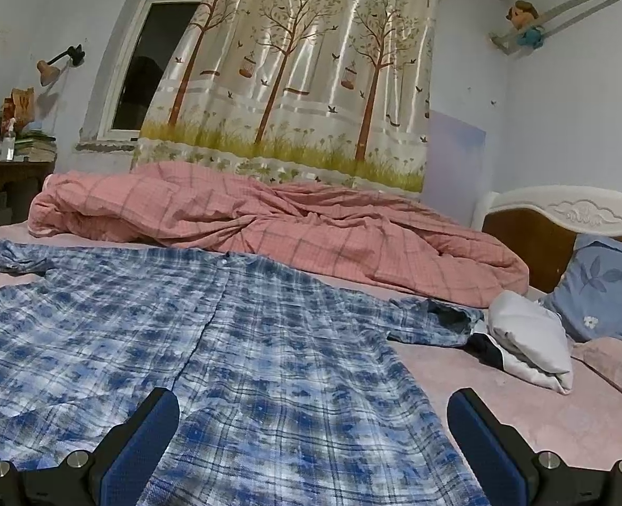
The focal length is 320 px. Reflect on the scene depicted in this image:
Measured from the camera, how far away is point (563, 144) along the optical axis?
3.573 feet

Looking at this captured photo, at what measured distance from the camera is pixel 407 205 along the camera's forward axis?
3.671 ft

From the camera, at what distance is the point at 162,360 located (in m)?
0.293

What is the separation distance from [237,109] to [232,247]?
0.868 m

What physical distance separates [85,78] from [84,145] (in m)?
0.417

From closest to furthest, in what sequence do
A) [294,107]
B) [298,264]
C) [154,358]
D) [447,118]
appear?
[154,358] → [298,264] → [294,107] → [447,118]

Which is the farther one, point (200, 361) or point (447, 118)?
point (447, 118)

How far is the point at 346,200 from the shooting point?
3.596 ft

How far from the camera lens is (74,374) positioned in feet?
0.735

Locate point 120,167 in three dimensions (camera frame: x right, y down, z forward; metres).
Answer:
(-0.946, -0.458, 1.391)

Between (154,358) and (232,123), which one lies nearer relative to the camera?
(154,358)

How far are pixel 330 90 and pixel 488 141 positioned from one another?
971mm

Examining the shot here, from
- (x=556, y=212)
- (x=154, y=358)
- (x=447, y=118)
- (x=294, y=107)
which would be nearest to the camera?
(x=154, y=358)

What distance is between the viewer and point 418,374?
39.3 cm

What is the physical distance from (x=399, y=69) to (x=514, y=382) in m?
1.552

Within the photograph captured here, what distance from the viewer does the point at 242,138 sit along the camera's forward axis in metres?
1.444

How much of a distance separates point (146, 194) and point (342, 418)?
2.509ft

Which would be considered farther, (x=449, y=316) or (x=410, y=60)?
(x=410, y=60)

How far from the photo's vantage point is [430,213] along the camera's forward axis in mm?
1119

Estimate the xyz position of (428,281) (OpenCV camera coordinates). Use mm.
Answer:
(326, 73, 861)

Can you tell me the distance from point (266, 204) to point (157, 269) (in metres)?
0.522

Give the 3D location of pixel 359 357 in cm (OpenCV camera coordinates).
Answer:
(6.5, 13.7, 41.2)

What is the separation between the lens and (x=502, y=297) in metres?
0.594
